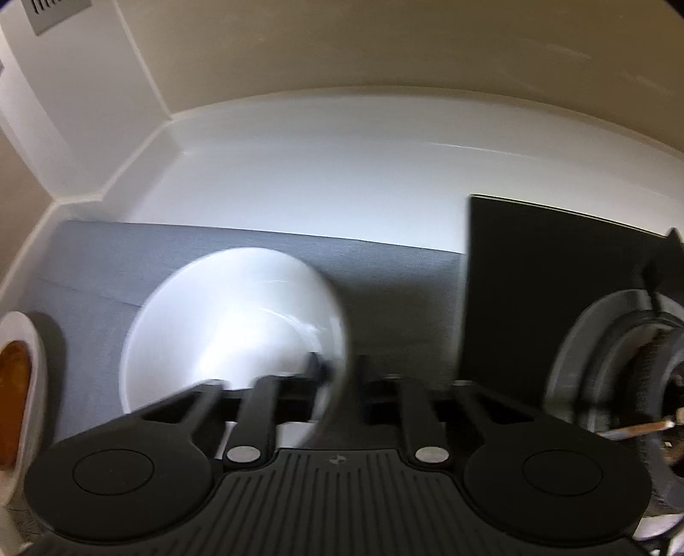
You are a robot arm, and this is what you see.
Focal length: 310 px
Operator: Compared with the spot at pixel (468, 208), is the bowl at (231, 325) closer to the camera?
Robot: Yes
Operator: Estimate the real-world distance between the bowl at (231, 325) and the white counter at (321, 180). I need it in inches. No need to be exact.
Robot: Approximately 7 inches.
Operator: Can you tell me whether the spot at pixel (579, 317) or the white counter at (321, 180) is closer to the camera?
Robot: The spot at pixel (579, 317) sits closer.
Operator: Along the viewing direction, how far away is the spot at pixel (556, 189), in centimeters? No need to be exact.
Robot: The camera is 23 centimeters from the spot at pixel (556, 189).
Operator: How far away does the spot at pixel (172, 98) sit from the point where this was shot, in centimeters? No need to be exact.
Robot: About 32 centimeters from the camera.
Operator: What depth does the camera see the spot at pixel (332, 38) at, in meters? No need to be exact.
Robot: Estimated at 0.23 meters.
